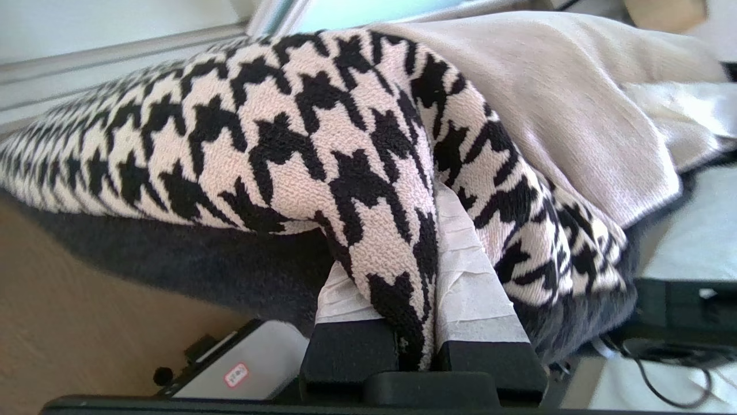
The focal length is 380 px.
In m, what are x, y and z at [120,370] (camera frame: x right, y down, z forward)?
(-0.433, 0.273, 0.651)

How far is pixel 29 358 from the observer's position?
0.591 metres

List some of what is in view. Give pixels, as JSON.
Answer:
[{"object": "cushion", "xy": [258, 144]}]

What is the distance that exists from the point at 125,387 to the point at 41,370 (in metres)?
0.122

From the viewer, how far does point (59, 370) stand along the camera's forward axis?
0.607 m

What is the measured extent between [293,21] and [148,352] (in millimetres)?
683

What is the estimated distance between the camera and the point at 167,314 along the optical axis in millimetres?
716

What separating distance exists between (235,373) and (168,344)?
293mm

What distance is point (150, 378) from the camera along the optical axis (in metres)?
0.672

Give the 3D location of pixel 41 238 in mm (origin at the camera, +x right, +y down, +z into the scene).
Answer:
(-564, 43, 643)

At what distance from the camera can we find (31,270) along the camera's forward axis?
2.040 feet

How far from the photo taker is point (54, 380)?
23.67 inches

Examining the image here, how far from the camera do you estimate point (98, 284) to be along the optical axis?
0.669 meters

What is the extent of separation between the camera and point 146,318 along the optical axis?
27.34 inches
